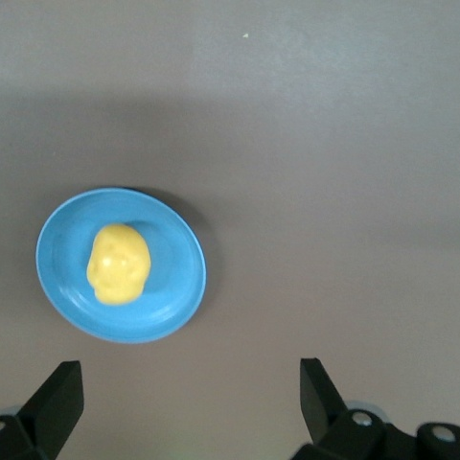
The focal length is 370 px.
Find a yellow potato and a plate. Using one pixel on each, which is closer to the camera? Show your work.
Yellow potato: pixel (119, 264), depth ≈ 39.0 cm
Plate: pixel (173, 289), depth ≈ 44.5 cm
Depths: 39.0 < 44.5
Answer: yellow potato
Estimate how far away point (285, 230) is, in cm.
42.5
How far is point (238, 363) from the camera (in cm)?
49.3
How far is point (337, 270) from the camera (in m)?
0.440
